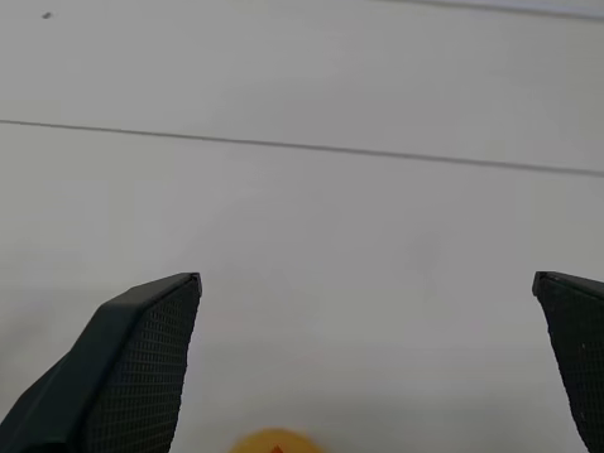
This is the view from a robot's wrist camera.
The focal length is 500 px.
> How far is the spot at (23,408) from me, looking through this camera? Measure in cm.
6.1 cm
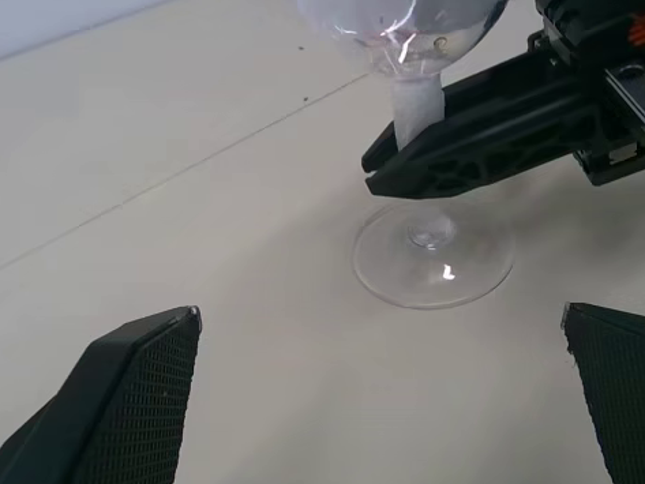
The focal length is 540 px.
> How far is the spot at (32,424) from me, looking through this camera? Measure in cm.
6.4 cm
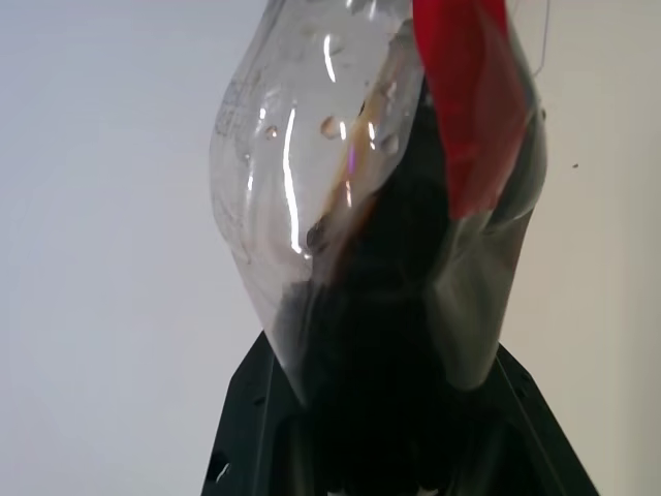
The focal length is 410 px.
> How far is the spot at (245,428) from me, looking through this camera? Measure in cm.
6.2 cm
